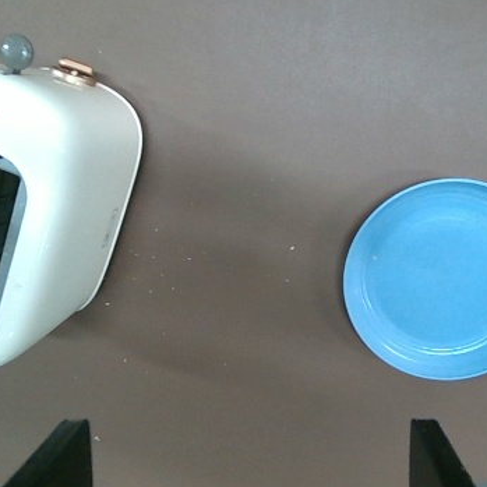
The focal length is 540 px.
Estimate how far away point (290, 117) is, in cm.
51.1
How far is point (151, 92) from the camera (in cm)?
51.2
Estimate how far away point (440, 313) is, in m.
0.536
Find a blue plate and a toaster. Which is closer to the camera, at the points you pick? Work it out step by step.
Blue plate: pixel (451, 268), depth ≈ 52.7 cm
Toaster: pixel (41, 144), depth ≈ 36.2 cm
Compare the depths: 36.2 < 52.7
Answer: toaster
